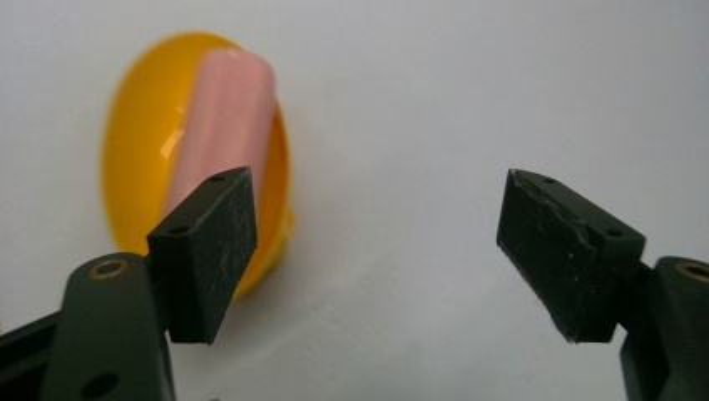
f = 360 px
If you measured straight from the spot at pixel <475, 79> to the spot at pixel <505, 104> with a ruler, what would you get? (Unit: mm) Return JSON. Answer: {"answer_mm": 27}
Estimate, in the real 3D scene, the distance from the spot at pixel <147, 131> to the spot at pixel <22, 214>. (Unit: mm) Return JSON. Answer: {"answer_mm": 87}
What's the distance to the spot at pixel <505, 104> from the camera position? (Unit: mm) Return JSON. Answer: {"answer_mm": 244}
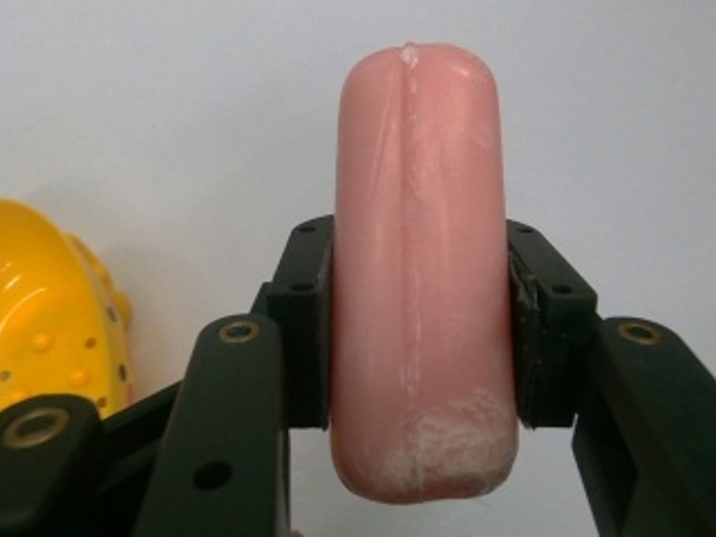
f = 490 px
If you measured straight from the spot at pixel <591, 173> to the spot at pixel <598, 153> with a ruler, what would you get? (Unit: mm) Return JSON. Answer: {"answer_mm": 14}
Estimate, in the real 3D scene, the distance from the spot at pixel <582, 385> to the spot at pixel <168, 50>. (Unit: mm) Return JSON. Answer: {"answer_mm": 272}
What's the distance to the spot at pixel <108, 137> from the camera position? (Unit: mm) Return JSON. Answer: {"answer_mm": 248}
